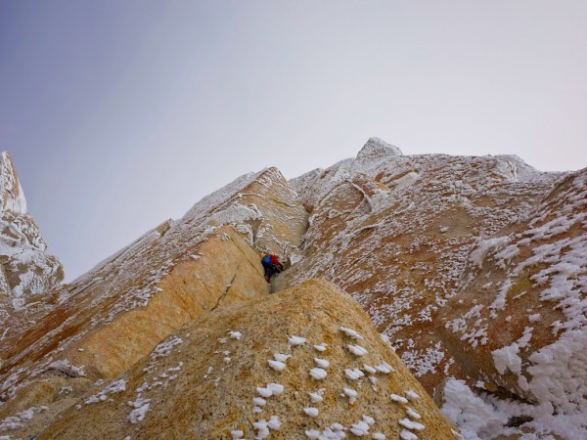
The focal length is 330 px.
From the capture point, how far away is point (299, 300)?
665 cm

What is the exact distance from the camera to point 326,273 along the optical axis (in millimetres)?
19156

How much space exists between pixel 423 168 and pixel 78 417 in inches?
1189

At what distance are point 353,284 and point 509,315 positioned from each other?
9797mm

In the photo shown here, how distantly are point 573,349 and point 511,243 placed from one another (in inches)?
133

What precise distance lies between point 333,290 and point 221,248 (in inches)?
559

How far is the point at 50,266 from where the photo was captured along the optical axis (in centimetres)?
4472

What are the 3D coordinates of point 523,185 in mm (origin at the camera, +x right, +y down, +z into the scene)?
(12485, -1882, 18047)

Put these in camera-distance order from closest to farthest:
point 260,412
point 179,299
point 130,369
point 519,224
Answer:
1. point 260,412
2. point 130,369
3. point 519,224
4. point 179,299

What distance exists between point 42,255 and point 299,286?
5139 cm

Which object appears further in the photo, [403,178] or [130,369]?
[403,178]

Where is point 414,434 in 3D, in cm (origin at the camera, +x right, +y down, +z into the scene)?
(175, 312, 483)

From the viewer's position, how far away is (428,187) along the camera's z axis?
22797 millimetres

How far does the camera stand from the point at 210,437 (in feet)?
14.4

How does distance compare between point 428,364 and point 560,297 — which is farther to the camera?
point 428,364

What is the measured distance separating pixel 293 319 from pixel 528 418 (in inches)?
164

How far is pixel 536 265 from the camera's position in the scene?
22.5 ft

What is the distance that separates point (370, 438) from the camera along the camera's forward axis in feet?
14.9

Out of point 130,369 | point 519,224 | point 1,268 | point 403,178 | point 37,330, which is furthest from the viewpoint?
point 1,268

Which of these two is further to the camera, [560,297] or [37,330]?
[37,330]

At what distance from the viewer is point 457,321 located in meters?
7.34

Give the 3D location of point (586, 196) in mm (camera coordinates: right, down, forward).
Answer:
(6482, -530, 7367)

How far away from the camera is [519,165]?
80.7 ft
